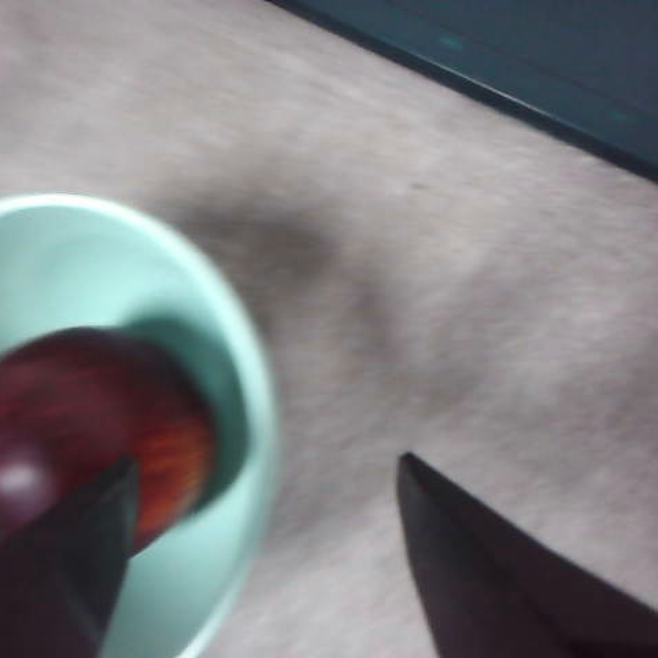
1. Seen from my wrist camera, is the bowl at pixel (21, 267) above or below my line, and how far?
up: 2.8 cm
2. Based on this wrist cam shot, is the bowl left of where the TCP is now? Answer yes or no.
yes
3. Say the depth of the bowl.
16.2 cm
